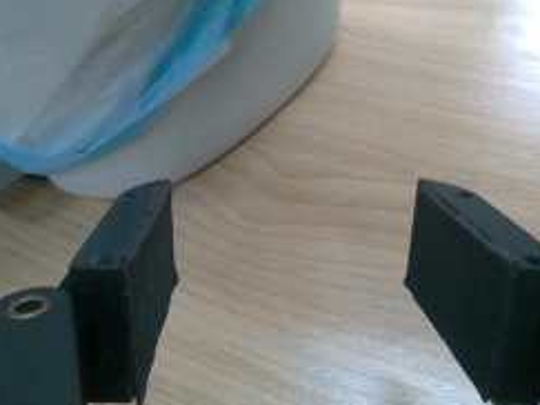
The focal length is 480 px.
Which of these two is further from the camera: the liner @ (34, 23), the spot at (321, 185)?

spot at (321, 185)

The spot at (127, 323) is how far from the spot at (472, 70)? Report lengths in centimetres. Just the number.

20.2

